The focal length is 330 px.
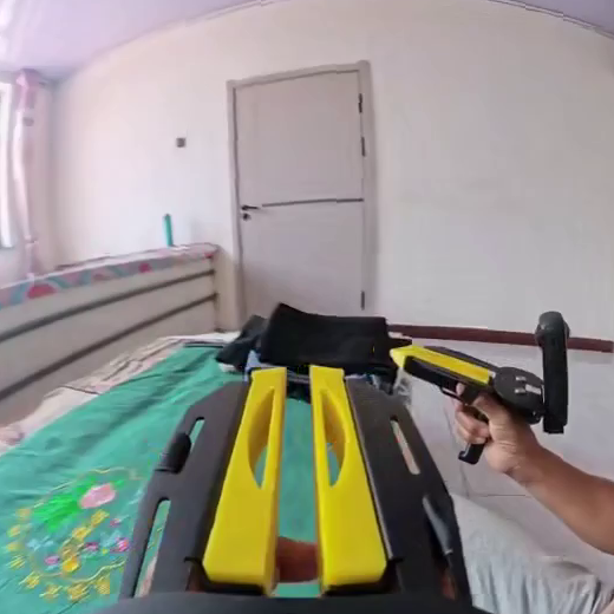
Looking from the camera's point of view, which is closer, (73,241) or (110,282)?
(110,282)

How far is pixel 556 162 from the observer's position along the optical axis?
226.1cm

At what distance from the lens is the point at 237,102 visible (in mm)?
2873

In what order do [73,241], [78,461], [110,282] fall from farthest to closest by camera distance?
1. [73,241]
2. [110,282]
3. [78,461]

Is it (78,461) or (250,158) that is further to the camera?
(250,158)

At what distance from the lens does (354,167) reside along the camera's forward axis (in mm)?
2781

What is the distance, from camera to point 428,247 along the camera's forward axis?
2.77 metres

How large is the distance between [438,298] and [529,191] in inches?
48.73

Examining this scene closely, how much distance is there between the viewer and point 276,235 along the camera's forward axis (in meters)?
3.11

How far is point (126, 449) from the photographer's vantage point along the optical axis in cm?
65.6

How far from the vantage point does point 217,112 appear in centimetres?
295.0

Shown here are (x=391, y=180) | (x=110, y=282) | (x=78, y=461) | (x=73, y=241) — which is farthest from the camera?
(x=73, y=241)

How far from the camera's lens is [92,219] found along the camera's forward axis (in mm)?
3503

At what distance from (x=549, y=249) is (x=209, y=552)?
3240 mm

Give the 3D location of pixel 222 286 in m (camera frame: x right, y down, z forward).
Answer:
(-0.853, -0.226, 3.349)

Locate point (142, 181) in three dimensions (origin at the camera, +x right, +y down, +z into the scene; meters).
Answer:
(-1.740, -1.421, 3.279)

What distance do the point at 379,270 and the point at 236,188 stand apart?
153.1 cm

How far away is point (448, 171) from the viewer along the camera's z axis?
256.7 centimetres

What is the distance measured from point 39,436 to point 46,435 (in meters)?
0.02

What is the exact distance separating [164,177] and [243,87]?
119.2 cm

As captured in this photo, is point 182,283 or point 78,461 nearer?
point 78,461

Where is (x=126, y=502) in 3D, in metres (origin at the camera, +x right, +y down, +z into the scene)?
(-0.341, 0.348, 0.491)

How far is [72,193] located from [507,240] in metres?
4.75
